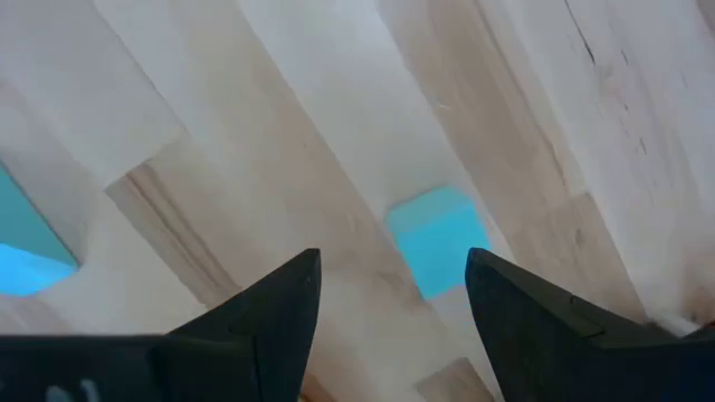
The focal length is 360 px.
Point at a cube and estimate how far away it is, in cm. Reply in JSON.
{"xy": [436, 239], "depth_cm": 14.1}
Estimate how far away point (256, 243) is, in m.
0.157
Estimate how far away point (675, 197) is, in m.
0.166
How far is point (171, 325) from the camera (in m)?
0.164
